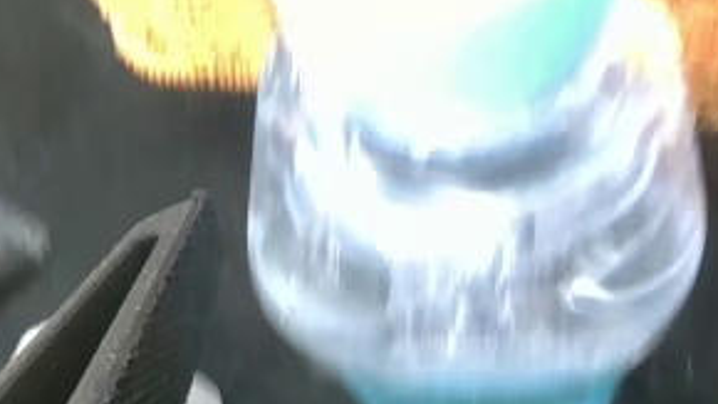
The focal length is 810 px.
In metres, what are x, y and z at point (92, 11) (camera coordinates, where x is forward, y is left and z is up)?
(0.293, 0.090, 0.065)

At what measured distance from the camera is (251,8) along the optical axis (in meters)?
0.232

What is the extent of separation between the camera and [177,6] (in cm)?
24.0

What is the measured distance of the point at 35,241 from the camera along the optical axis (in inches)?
10.05

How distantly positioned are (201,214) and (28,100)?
0.605ft

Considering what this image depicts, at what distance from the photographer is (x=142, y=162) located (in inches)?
10.32

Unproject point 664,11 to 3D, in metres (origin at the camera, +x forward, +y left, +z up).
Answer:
(0.192, -0.074, 0.046)

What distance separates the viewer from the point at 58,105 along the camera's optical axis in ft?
0.911

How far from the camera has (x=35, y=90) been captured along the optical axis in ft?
0.927

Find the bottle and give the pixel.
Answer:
(469, 209)

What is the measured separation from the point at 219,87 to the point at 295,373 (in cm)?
9.9

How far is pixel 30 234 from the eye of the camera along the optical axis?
0.842ft

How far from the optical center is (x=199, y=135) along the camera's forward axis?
263 millimetres

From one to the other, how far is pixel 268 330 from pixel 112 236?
0.195 ft

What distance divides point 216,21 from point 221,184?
0.158ft
